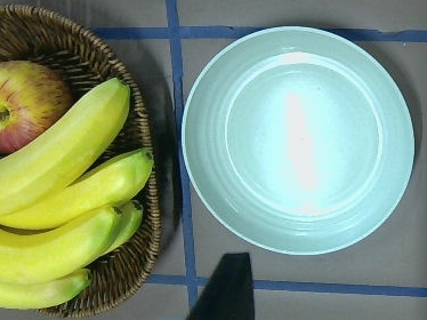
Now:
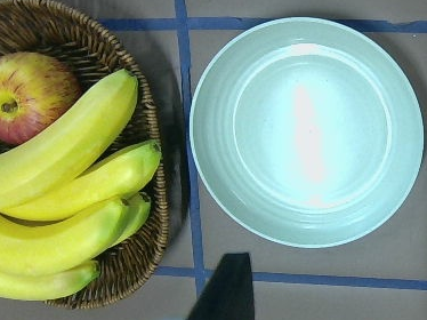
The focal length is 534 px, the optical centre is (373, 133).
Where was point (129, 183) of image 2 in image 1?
[122, 191]
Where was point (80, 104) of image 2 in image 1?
[72, 112]
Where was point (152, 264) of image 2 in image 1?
[144, 272]
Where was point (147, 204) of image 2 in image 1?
[139, 211]
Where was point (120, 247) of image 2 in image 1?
[112, 255]
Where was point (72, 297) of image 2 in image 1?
[64, 306]
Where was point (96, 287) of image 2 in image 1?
[88, 295]
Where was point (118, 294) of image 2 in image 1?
[109, 302]
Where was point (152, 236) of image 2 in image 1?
[144, 244]
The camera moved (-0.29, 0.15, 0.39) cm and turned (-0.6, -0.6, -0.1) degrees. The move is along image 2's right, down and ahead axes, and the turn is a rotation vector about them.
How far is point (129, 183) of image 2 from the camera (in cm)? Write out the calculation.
Same point in image 1: (122, 191)
Lens distortion: small
Without the rotation = (122, 191) rotated by (0.6, 0.6, 0.1) degrees = (129, 185)
Disparity in y = 185 - 183 = 2 px, too small to triangulate
Estimated depth ~ 42.6 cm
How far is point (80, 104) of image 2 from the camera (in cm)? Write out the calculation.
Same point in image 1: (72, 112)
Lens distortion: small
Without the rotation = (72, 112) rotated by (0.6, 0.6, 0.1) degrees = (79, 106)
Disparity in y = 106 - 104 = 2 px, too small to triangulate
Estimated depth ~ 40.8 cm
